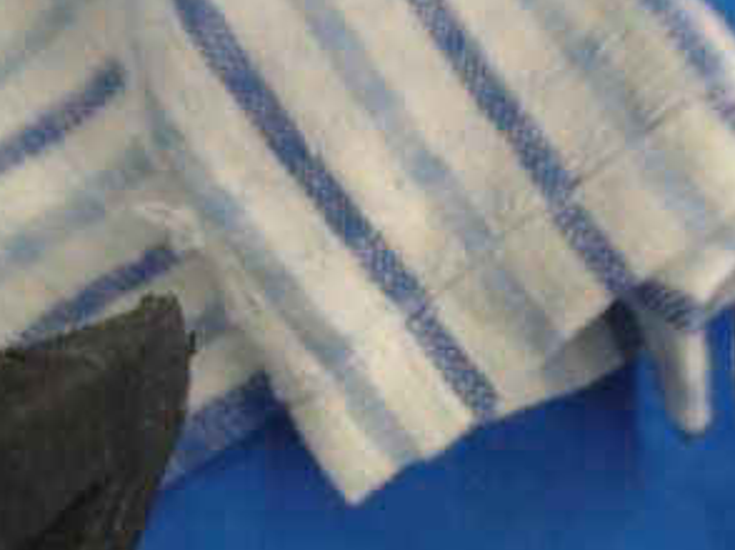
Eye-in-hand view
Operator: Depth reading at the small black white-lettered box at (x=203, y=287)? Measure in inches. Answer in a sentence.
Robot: I'd need a view that shows the small black white-lettered box, and this one doesn't.
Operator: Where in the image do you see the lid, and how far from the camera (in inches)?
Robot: I can't tell, because I don't see any lid.
Operator: Find the towel. Give the pixel, then the depth in inches.
Robot: (x=391, y=38), 9.2 inches
Operator: What distance separates point (x=468, y=201) from the camera? Measure in inches. Tell me briefly.
Robot: The distance between the lens and point (x=468, y=201) is 9.1 inches.
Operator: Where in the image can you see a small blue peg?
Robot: I'd need a view that shows the small blue peg, and this one doesn't.
